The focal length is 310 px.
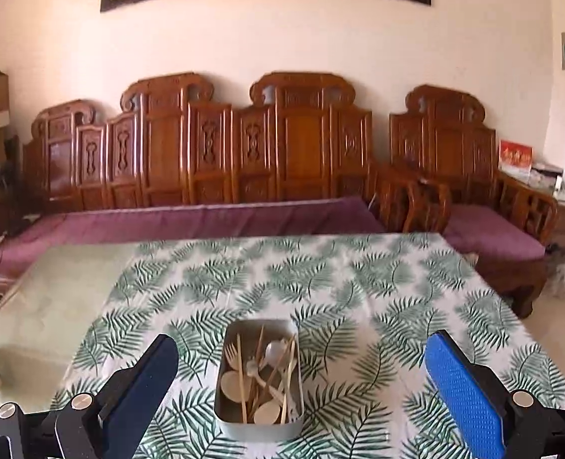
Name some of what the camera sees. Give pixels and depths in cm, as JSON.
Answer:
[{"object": "grey metal tray", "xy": [259, 431], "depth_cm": 34.1}, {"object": "leaf-patterned tablecloth", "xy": [353, 308], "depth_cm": 62.7}, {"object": "metal spoon", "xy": [275, 351], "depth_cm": 47.9}]

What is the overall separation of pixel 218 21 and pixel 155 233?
1101 millimetres

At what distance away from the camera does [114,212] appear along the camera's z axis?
144.8 centimetres

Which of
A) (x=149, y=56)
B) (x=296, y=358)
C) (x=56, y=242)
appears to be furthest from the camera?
(x=149, y=56)

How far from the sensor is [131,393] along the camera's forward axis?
75mm

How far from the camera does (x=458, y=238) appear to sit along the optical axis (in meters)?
1.085

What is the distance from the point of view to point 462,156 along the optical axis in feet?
4.926

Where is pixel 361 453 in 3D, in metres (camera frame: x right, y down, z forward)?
(0.104, 0.307, 0.331)

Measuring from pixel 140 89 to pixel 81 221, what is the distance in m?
0.749

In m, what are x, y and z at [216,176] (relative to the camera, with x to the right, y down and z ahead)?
(-0.331, -0.265, 1.510)

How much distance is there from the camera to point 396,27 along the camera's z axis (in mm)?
1312

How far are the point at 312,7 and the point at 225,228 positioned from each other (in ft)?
3.947

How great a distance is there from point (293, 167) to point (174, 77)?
79.1cm

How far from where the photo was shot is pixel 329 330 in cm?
56.6

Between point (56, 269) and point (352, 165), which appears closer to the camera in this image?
point (56, 269)

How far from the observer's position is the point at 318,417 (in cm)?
39.5

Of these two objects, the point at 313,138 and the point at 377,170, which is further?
the point at 313,138

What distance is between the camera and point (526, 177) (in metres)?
1.463
